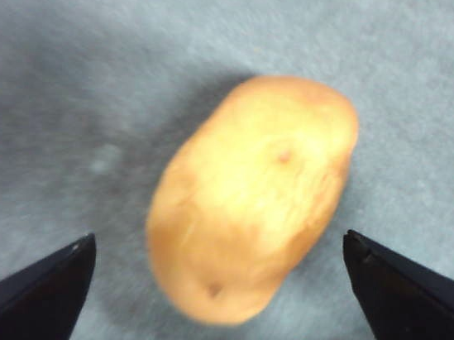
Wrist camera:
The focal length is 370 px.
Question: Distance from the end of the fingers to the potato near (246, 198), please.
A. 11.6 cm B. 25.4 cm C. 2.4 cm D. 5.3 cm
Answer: C

